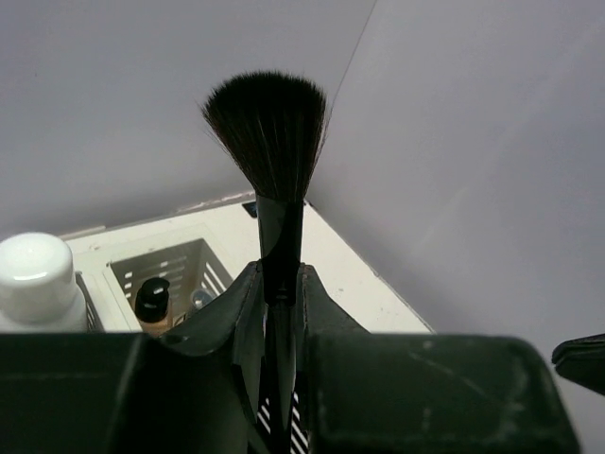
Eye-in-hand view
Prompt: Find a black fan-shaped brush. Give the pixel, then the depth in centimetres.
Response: (269,132), 11.1cm

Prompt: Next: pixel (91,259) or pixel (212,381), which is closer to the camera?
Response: pixel (212,381)

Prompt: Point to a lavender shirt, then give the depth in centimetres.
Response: I can't tell, because I don't see any lavender shirt.

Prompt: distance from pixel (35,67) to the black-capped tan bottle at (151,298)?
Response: About 22.2cm, straight-line.

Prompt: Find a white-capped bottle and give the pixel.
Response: (36,279)

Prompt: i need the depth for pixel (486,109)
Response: Roughly 42.1cm from the viewpoint.

